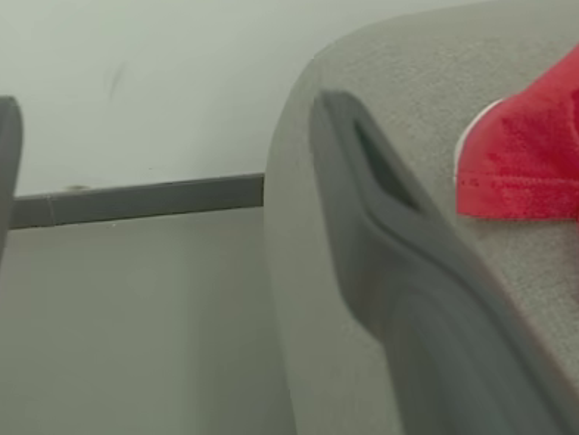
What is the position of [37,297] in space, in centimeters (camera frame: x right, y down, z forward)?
(-27.9, 9.1, 78.6)

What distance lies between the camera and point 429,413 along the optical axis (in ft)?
0.251

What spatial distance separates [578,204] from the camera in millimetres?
315

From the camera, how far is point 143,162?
841 millimetres

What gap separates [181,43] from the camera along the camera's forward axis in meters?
0.754

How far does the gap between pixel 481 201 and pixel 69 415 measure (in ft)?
1.612

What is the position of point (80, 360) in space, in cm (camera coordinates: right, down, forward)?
(-21.0, 14.6, 72.3)

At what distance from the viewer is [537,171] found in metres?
0.314

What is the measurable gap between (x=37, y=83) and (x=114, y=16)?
0.381 ft

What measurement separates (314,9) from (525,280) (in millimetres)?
507

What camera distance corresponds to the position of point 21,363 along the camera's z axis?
2.347ft

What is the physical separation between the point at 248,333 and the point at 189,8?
0.340 metres

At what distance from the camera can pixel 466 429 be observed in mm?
71

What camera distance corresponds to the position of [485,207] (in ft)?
1.050

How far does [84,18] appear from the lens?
28.26 inches

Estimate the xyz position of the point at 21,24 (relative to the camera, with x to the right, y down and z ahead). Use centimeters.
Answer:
(-27.6, -20.1, 71.0)
